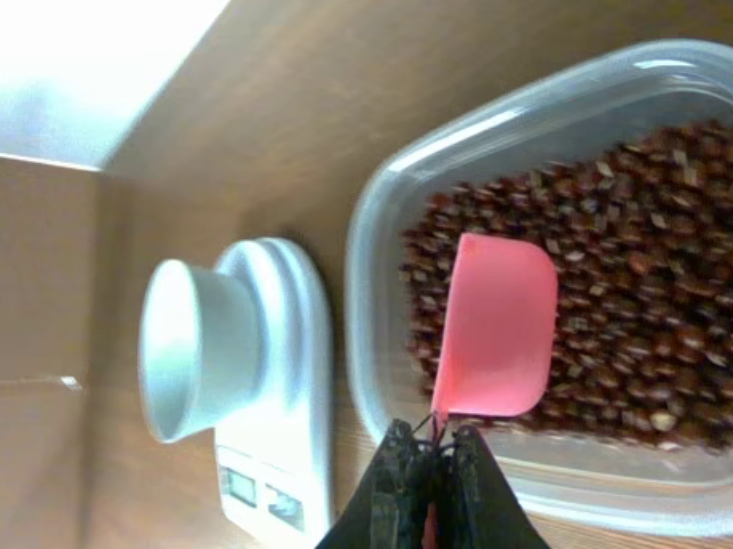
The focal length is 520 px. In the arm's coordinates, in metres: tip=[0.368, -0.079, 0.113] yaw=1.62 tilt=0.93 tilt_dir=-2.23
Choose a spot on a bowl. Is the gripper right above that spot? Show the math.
Bowl: pixel (666, 83)
Going straight down, the gripper lands at: (643, 405)
Gap right in the image ~ 0.023 m
Gap up in the image ~ 0.081 m
Image right, in the arm's axes = (cos(yaw), sin(yaw)) = (cos(1.62), sin(1.62)) = (-0.049, 0.999)
Image up, in the arm's axes = (-sin(yaw), cos(yaw)) = (-0.999, -0.049)
Move = gap right * image right + gap up * image up = 0.023 * (-0.049, 0.999) + 0.081 * (-0.999, -0.049) = (-0.082, 0.019) m
Target = tip + move = (0.368, -0.079) + (-0.082, 0.019) = (0.286, -0.060) m
Length of the move = sqrt((-0.082)**2 + 0.019**2) = 0.084 m
Lined up (within 0.02 m)? 0.084 >= 0.02, so no
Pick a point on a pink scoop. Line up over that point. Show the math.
Pink scoop: pixel (503, 291)
Going straight down, the gripper lands at: (643, 405)
Gap right in the image ~ 0.003 m
Gap up in the image ~ 0.030 m
Image right, in the arm's axes = (cos(yaw), sin(yaw)) = (cos(1.62), sin(1.62)) = (-0.049, 0.999)
Image up, in the arm's axes = (-sin(yaw), cos(yaw)) = (-0.999, -0.049)
Move = gap right * image right + gap up * image up = 0.003 * (-0.049, 0.999) + 0.030 * (-0.999, -0.049) = (-0.030, 0.002) m
Target = tip + move = (0.368, -0.079) + (-0.030, 0.002) = (0.338, -0.077) m
Length of the move = sqrt((-0.030)**2 + 0.002**2) = 0.030 m
Lined up before moving (within 0.02 m)? 0.030 >= 0.02, so no
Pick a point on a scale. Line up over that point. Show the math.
Scale: pixel (273, 436)
Going straight down, the gripper lands at: (643, 405)
Gap right in the image ~ -0.274 m
Gap up in the image ~ -0.054 m
Image right, in the arm's axes = (cos(yaw), sin(yaw)) = (cos(1.62), sin(1.62)) = (-0.049, 0.999)
Image up, in the arm's axes = (-sin(yaw), cos(yaw)) = (-0.999, -0.049)
Move = gap right * image right + gap up * image up = -0.274 * (-0.049, 0.999) + (-0.054) * (-0.999, -0.049) = (0.067, -0.271) m
Target = tip + move = (0.368, -0.079) + (0.067, -0.271) = (0.435, -0.350) m
Length of the move = sqrt(0.067**2 + (-0.271)**2) = 0.279 m
Lined up before moving (within 0.02 m)? 0.279 >= 0.02, so no
